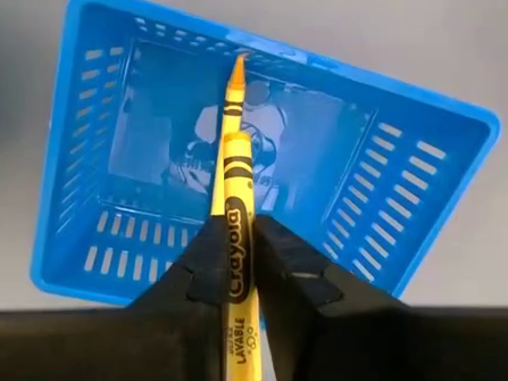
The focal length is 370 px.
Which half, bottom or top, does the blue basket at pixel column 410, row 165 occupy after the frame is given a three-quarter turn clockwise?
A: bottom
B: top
B: top
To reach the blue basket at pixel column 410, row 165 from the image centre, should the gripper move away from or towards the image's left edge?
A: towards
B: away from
B: away from
